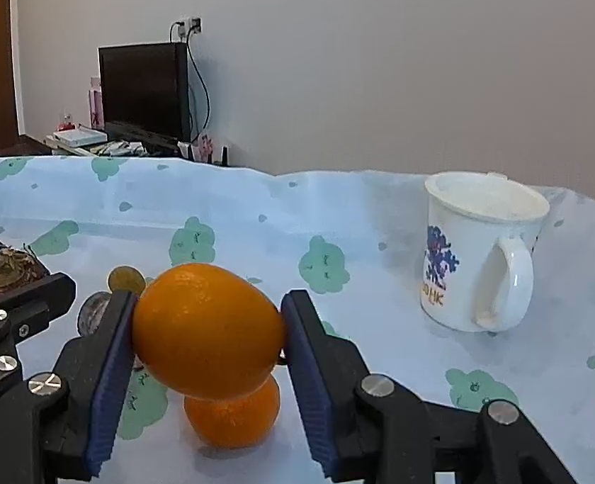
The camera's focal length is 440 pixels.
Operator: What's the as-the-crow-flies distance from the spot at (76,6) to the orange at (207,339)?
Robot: Estimated: 122.4 in.
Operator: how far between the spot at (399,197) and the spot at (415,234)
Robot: Just about 1.6 in.
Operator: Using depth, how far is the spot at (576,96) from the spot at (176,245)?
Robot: About 42.6 in.
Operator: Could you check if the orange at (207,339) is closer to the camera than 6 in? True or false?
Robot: True.
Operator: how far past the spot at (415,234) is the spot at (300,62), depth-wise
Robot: Something like 41.3 in.
